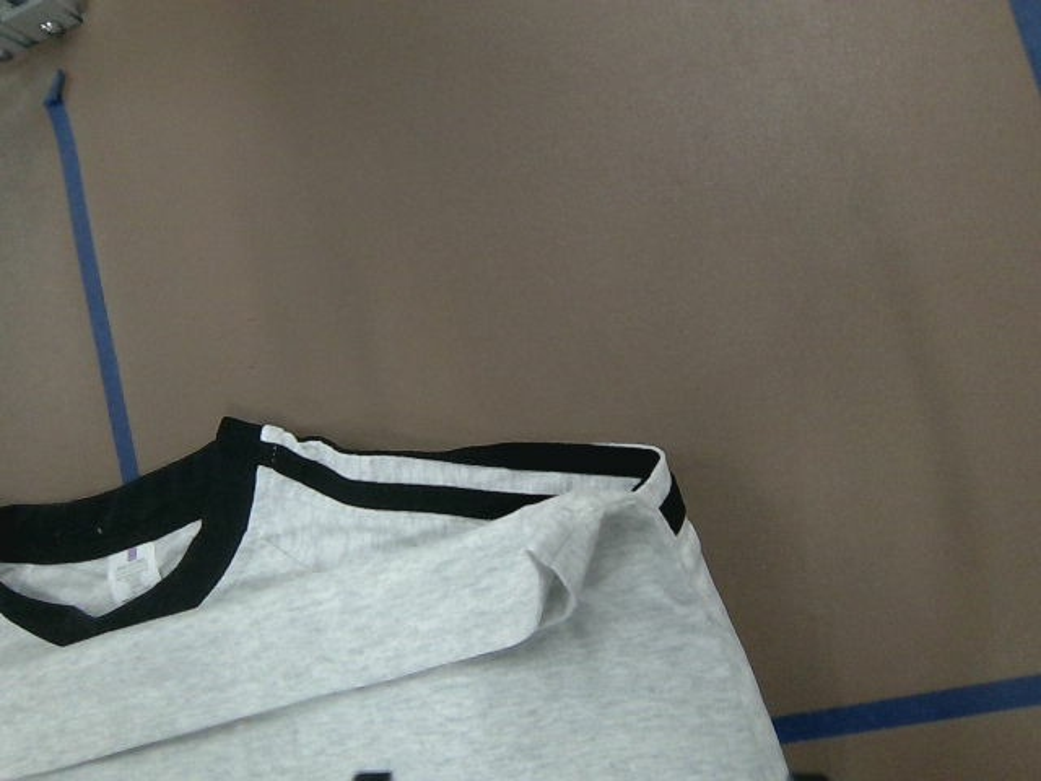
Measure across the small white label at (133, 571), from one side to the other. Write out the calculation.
Real size ≈ 2.0 cm
Edge pixels: (126, 551), (140, 592)
Size in pixels = √((140 - 126)² + (592 - 551)²) = 43 px
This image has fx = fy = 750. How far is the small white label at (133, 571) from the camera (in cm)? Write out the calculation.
Distance = focal length × real size / size in pixels = 750 × 2.0 / 43 = 34.9 cm
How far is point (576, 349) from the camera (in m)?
0.290
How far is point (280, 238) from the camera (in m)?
0.329
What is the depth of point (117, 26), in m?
0.358
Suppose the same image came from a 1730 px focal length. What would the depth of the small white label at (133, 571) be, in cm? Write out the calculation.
Distance = focal length × real size / size in pixels = 1730 × 2.0 / 43 = 80.5 cm
